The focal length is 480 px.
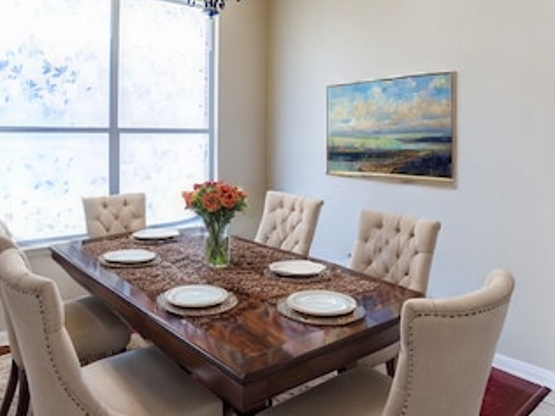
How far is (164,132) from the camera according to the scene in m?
4.18

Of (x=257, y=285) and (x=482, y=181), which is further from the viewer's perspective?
(x=482, y=181)

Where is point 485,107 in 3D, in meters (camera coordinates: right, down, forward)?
(1.34, -0.64, 2.88)

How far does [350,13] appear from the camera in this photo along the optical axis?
3705 millimetres

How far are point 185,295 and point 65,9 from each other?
2.72 meters

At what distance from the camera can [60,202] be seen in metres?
3.76

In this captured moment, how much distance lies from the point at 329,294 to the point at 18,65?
2854 mm

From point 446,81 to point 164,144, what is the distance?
2419 millimetres

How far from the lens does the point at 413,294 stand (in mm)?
2017

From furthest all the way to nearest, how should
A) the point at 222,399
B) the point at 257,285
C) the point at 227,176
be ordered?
the point at 227,176
the point at 257,285
the point at 222,399

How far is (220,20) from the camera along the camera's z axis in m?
4.25

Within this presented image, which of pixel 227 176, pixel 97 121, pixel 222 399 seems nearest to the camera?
pixel 222 399

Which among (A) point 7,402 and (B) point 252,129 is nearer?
(A) point 7,402

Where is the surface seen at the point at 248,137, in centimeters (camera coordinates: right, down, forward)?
(-26, -70, 463)

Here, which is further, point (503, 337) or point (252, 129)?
point (252, 129)

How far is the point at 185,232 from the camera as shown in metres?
3.18

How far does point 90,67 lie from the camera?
373 cm

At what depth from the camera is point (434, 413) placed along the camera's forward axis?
1318mm

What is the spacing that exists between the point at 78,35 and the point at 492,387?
3.69 meters

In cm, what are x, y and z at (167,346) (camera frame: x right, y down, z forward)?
(-36, 45, 177)

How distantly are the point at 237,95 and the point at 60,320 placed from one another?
3.26m

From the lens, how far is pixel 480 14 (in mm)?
2806

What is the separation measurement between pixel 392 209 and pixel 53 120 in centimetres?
260
